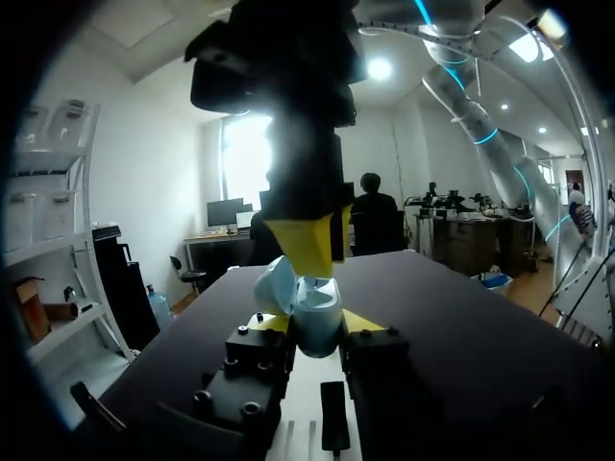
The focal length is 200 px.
Please tell me the depth of the spot at pixel 212,161 as seen from the camera.
Approx. 2.738 m.

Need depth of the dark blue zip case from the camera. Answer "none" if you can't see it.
none

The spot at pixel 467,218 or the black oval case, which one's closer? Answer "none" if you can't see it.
none

Taking depth into account, what's the distance between the spot at pixel 441,280 and the spot at pixel 387,331?
Approx. 0.422 m.

Please report the distance between the lens and the pale blue earbud case. Answer "none" if you can't see it.
Approx. 0.097 m.

